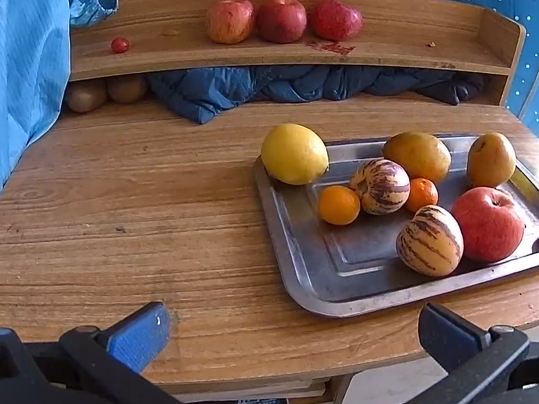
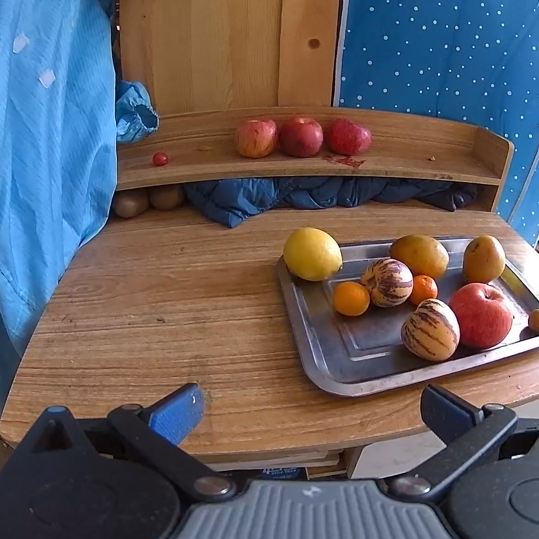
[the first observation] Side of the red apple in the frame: right.
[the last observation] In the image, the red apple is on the right.
